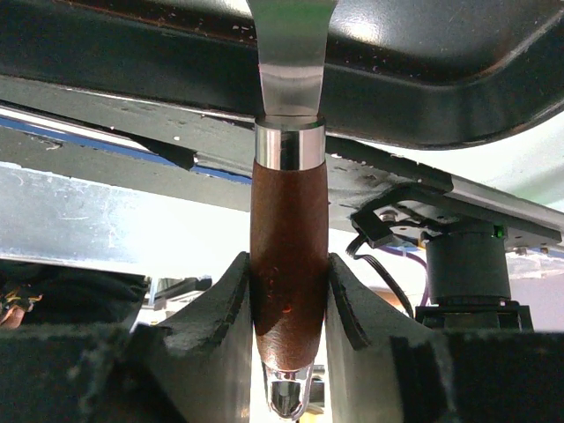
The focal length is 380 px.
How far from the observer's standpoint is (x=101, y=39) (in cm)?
14.0

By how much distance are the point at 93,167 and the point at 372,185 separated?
0.615ft

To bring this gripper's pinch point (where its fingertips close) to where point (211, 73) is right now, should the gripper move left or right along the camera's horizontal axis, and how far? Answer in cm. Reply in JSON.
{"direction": "left", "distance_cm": 3.1}

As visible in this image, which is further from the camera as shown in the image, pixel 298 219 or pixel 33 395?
pixel 298 219

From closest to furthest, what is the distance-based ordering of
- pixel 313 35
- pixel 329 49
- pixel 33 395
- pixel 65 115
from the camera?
pixel 33 395 → pixel 313 35 → pixel 329 49 → pixel 65 115

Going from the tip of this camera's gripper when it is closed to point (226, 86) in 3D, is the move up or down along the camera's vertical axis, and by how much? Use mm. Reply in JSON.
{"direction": "up", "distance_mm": 67}

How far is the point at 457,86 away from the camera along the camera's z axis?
0.16 metres

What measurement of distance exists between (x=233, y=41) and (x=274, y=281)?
93mm

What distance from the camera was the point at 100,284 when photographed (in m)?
0.86

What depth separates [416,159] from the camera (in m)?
0.23

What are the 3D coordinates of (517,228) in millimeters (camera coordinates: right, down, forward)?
(201, 15, 315)

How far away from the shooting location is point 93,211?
340 millimetres

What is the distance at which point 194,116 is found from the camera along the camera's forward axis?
0.636 ft

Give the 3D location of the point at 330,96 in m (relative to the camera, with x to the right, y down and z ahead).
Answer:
(0.020, -0.048, 0.158)

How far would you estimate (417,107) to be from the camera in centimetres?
16.4

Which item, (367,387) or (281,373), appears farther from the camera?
(281,373)

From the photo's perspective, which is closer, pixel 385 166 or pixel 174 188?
pixel 385 166

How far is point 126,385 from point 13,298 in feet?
2.40

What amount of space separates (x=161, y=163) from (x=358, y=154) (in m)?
0.12

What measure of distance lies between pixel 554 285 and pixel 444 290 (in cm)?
35.9

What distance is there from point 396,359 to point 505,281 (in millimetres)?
296

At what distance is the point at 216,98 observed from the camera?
0.488ft

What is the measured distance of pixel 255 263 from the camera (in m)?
0.12

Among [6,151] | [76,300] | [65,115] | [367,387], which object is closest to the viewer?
[367,387]

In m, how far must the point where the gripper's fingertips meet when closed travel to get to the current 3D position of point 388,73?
0.09

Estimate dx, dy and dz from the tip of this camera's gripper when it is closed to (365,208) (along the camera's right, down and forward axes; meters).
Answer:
(0.063, -0.021, 0.153)

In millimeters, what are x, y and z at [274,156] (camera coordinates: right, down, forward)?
(-2, -16, 108)
